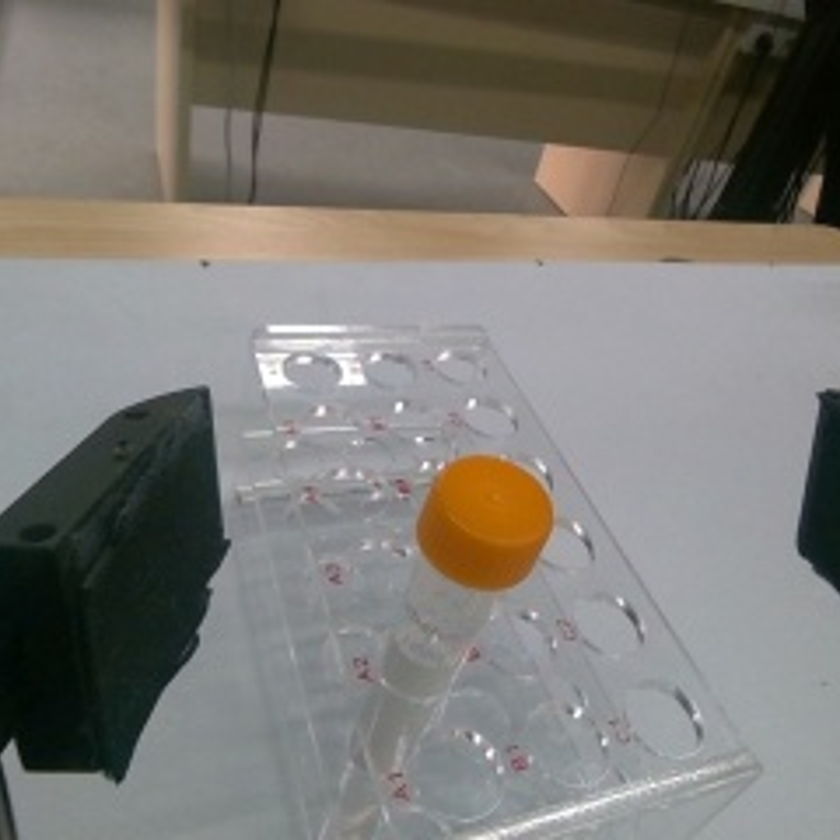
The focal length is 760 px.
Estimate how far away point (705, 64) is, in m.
1.637
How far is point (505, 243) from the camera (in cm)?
52.5
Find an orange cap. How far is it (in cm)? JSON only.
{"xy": [488, 509], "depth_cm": 12.2}
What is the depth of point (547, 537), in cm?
12.3
